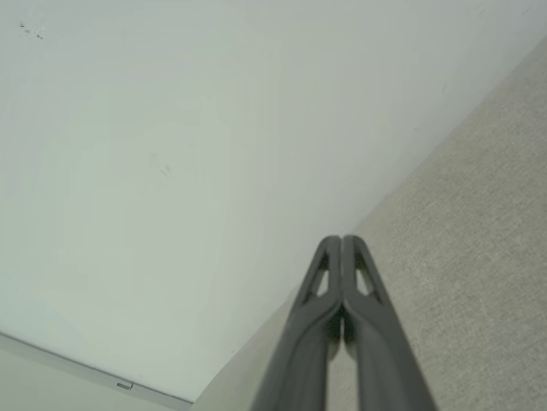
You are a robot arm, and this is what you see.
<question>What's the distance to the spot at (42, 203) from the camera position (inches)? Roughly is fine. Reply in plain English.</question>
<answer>From where the picture was taken, the spot at (42, 203) is about 28 in away.</answer>
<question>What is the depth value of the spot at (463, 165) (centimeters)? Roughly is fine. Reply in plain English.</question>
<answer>In camera coordinates, the spot at (463, 165) has a depth of 32 cm.</answer>
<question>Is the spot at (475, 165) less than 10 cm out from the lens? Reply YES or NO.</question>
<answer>NO</answer>
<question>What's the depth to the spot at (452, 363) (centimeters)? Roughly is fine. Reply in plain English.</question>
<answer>Seen from the camera, the spot at (452, 363) lies at a depth of 20 cm.</answer>
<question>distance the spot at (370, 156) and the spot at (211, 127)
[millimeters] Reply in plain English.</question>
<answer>The spot at (370, 156) and the spot at (211, 127) are 248 mm apart.</answer>
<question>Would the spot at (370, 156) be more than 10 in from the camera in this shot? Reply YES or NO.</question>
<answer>YES</answer>
